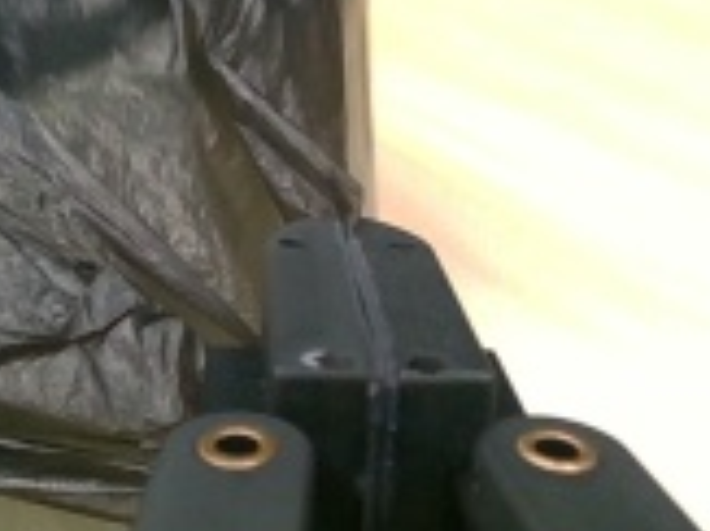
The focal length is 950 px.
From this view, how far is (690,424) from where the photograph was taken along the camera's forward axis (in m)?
0.31

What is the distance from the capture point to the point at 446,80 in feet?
1.48

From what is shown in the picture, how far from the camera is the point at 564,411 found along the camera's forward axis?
31.3 cm

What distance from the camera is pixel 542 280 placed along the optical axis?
355 mm

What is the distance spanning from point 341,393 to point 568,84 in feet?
1.26

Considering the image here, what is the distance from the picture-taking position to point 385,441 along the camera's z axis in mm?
78

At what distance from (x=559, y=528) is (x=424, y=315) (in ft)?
0.09

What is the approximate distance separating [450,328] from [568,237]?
29.3cm

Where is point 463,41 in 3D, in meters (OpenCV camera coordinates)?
(0.052, -0.112, 0.474)

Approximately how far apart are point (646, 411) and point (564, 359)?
0.103ft

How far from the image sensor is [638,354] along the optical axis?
1.070ft

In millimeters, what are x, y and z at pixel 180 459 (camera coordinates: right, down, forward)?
(-13, 14, 69)

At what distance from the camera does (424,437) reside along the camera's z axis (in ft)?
0.26

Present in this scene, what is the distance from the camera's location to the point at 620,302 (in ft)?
1.12

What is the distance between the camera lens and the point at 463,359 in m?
0.08

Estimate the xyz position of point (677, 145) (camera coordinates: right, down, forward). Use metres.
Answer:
(0.129, -0.049, 0.399)
